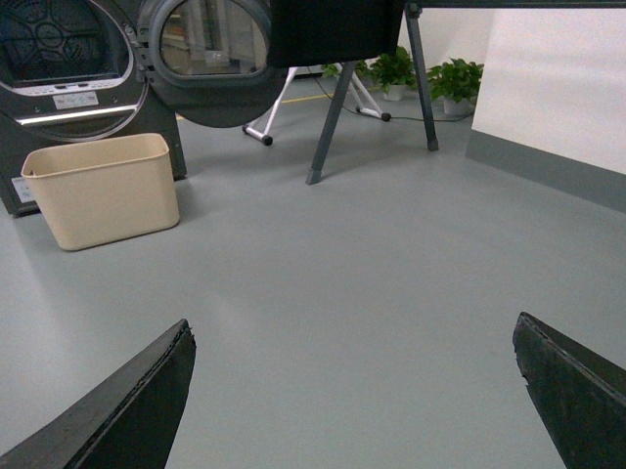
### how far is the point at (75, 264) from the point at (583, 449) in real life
roughly 119.1 cm

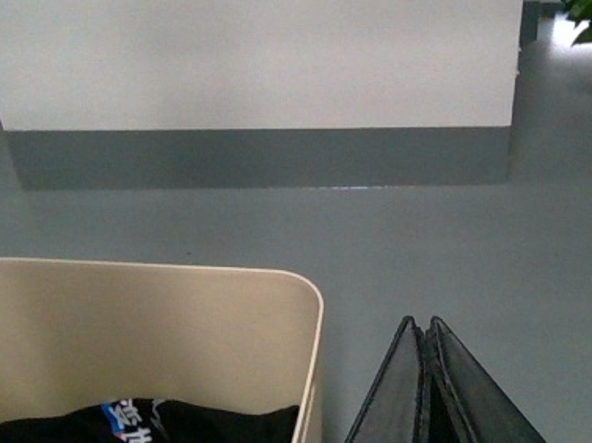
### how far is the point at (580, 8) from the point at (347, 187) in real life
roughly 66.6 cm

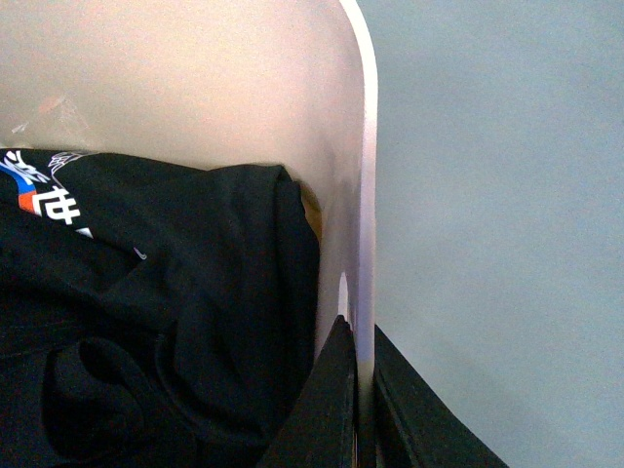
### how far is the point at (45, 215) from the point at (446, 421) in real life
roughly 26.9 cm

